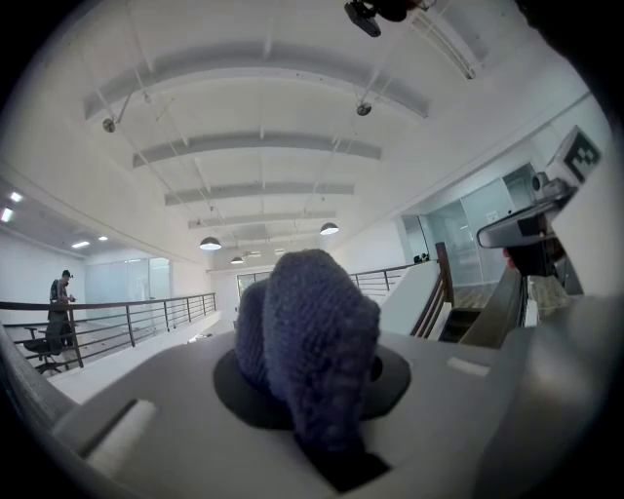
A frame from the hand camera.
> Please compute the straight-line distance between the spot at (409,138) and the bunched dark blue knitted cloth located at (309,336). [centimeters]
333.0 centimeters
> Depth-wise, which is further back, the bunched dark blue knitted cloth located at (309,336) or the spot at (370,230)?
the spot at (370,230)
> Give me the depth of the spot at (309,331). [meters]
0.094 meters
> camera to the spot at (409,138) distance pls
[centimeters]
198.5 centimeters
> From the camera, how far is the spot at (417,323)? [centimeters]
161.5 centimeters
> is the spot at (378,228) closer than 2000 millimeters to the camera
no
